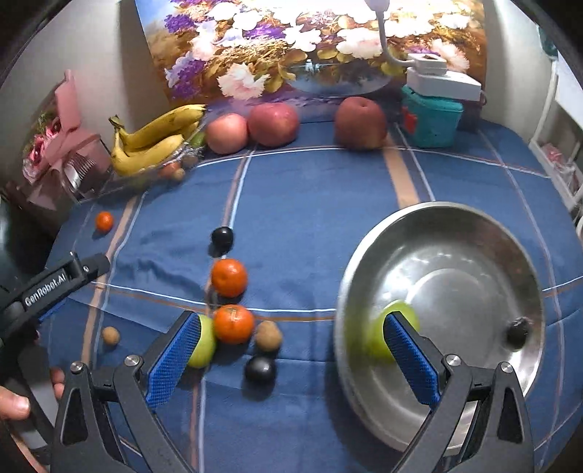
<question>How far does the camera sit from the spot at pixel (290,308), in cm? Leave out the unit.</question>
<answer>19.8</answer>
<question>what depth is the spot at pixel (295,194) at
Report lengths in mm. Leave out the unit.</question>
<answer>258</answer>
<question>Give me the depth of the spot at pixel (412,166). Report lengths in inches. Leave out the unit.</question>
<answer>9.8</answer>
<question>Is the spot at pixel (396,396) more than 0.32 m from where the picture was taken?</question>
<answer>No.</answer>
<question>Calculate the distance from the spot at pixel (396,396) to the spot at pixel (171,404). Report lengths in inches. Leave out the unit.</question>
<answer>8.5</answer>
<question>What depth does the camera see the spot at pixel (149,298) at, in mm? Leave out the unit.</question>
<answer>229</answer>
